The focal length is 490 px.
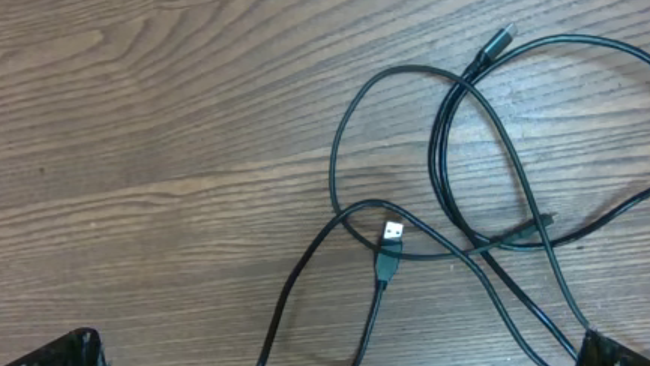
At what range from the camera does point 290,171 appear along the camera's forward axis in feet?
1.143

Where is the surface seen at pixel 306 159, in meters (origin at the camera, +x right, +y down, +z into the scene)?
(-0.012, -0.016, 0.346)

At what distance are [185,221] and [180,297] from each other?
5.7 centimetres

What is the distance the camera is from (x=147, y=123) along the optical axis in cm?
36.9

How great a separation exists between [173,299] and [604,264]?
0.303 meters

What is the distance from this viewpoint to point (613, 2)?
30.4 cm

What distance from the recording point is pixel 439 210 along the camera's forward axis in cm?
32.9

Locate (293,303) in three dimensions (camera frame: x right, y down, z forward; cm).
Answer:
(-2.2, 8.6, 35.0)

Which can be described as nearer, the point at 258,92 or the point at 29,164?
the point at 258,92

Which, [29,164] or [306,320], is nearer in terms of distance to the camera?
[306,320]

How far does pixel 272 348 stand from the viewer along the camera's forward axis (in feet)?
1.162

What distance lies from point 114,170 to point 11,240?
0.107 m

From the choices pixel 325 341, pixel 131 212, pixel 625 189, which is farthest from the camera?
pixel 131 212

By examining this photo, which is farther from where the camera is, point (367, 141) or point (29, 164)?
point (29, 164)

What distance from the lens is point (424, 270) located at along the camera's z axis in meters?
0.332

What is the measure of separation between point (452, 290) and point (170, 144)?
22.8cm

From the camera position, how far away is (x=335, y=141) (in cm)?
34.0

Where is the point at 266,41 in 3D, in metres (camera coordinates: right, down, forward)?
(-0.041, -0.101, 0.349)

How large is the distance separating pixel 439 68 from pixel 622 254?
0.171 m

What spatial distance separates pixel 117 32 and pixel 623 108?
0.360 meters

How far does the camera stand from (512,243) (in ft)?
1.048

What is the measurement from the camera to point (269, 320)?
0.354m

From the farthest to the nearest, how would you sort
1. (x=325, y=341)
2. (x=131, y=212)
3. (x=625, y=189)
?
(x=131, y=212) → (x=325, y=341) → (x=625, y=189)
